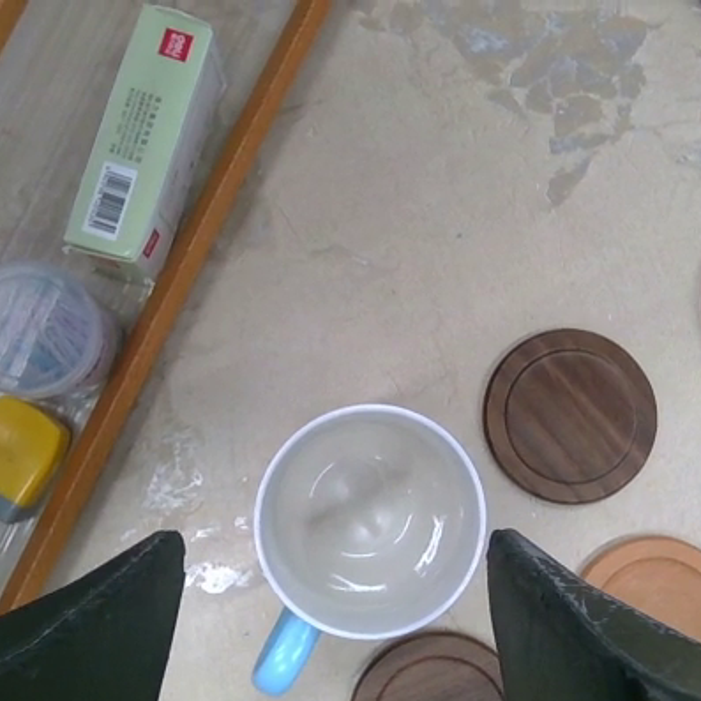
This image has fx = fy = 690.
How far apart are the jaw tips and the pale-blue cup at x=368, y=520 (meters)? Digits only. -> 0.191
